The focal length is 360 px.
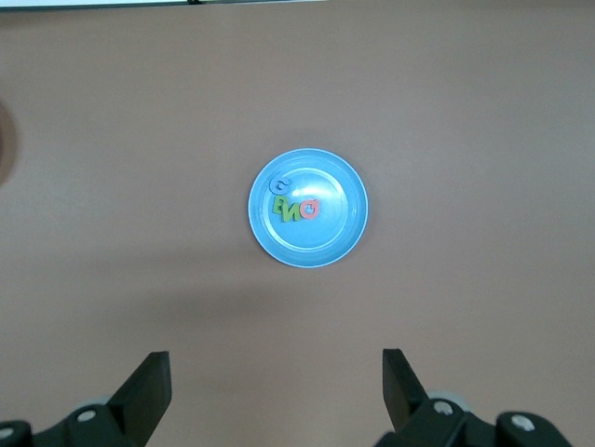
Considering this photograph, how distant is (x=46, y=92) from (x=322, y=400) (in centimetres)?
71.4

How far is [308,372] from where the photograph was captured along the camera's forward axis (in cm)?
63.6

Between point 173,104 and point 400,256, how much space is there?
18.39 inches

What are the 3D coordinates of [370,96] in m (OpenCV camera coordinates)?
(0.123, -0.216, 0.610)

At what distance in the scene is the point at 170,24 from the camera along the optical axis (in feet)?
1.972

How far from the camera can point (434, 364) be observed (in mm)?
636

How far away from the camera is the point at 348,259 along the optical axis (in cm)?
62.6

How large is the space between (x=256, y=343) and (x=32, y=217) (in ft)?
1.456

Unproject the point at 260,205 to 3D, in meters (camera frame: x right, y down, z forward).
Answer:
(-0.063, -0.031, 0.607)

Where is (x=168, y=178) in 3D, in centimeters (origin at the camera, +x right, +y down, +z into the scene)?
(-22.1, -7.7, 61.5)

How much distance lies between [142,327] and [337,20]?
62.3 cm

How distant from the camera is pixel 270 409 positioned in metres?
0.640

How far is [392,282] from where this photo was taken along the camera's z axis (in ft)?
2.059

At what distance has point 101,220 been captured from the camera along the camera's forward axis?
24.34 inches

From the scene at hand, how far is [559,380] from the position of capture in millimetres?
640

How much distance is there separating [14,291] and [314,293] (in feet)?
1.713

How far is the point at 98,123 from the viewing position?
609mm

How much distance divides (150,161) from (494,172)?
59.2cm
